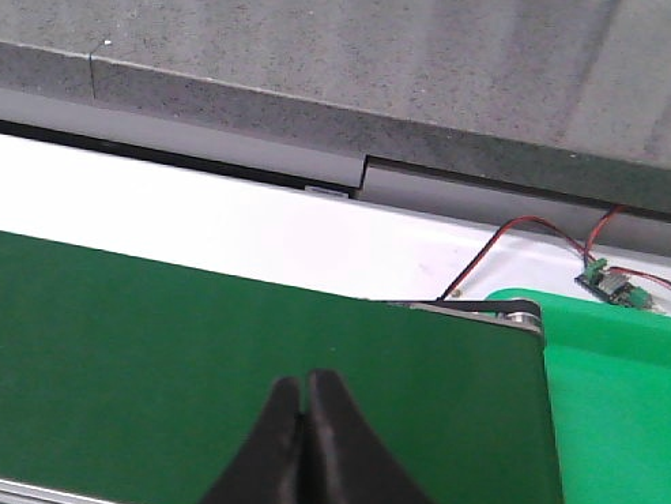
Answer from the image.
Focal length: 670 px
is the spot at (204,38) behind the spot at (120,320) depth-wise
A) Yes
B) No
A
Which is closer to the camera if you compare the spot at (26,90) and the spot at (285,372)?
A) the spot at (26,90)
B) the spot at (285,372)
B
What is the Euclidean distance between the spot at (653,188) and the spot at (204,38)?
A) 15 inches
B) 105 inches
C) 55 inches
D) 28 inches
A
Distance of the spot at (419,244) from the lens?
A) 22 inches
B) 48 inches
C) 5 inches
D) 10 inches
A
Would the spot at (653,188) be more than 30 inches from the camera in this shot?
A) No
B) Yes
A
The spot at (570,432) — depth?
A) 25 inches
B) 17 inches
B
Taking depth into account, what's the distance between the spot at (285,372) and the spot at (570,432)?
A) 14 inches
B) 8 inches
B
